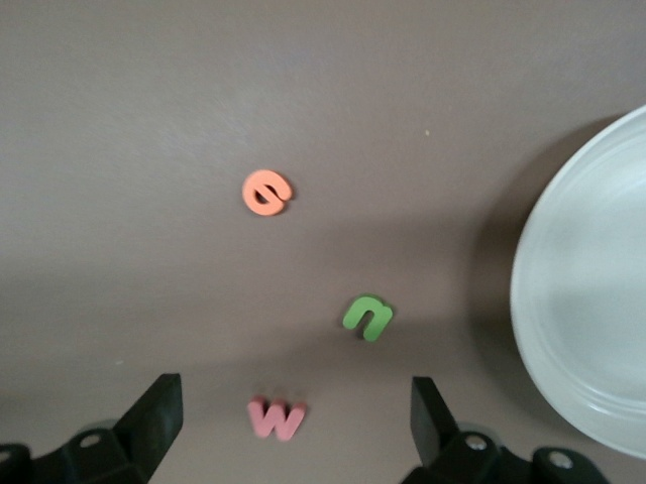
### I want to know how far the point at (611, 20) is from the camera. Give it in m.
0.202

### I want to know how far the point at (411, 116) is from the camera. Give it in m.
0.217

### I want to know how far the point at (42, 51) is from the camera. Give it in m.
0.227

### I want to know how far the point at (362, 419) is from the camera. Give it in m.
0.250

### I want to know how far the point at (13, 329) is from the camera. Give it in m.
0.257

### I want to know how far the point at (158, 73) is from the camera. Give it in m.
0.224

